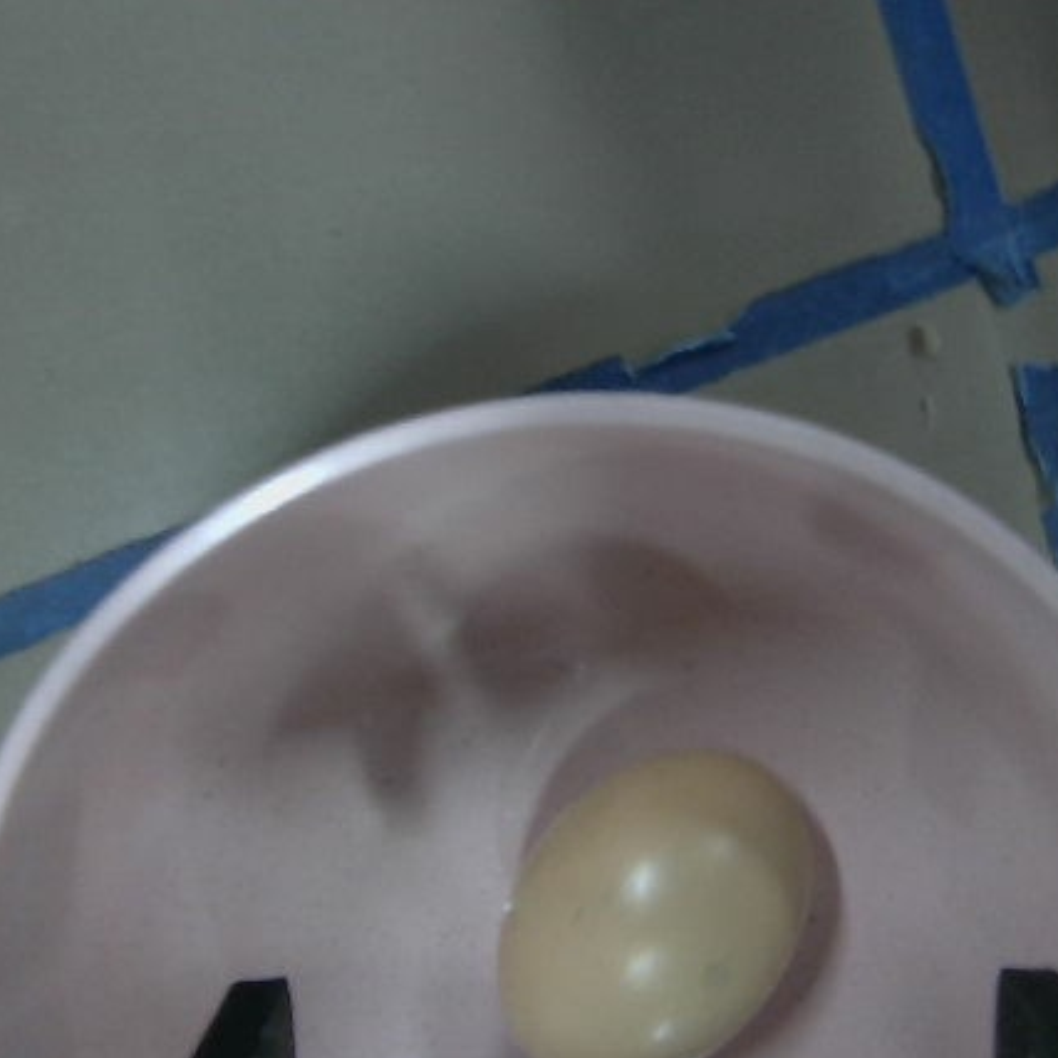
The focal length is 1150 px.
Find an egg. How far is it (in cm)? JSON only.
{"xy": [657, 905], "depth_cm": 17.2}
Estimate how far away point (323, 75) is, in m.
0.171
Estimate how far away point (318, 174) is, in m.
0.174
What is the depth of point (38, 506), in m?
0.183
